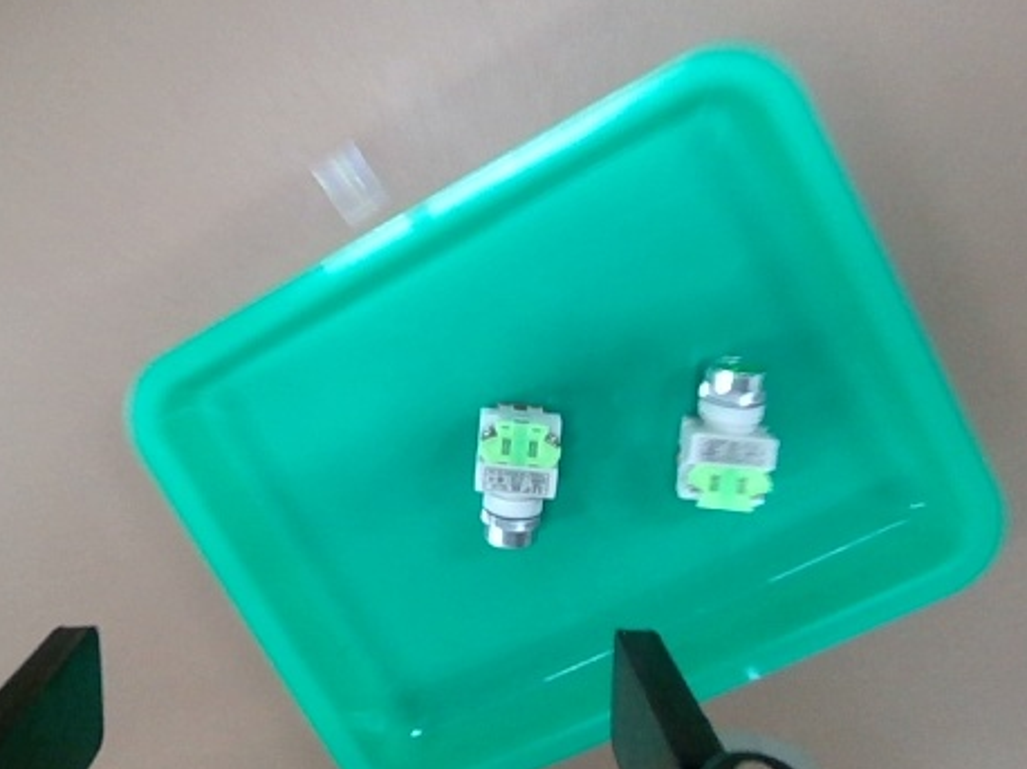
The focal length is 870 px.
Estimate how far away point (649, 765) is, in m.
0.12
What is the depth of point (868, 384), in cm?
39.5
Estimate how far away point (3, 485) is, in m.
0.46
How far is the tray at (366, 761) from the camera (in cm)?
39.0
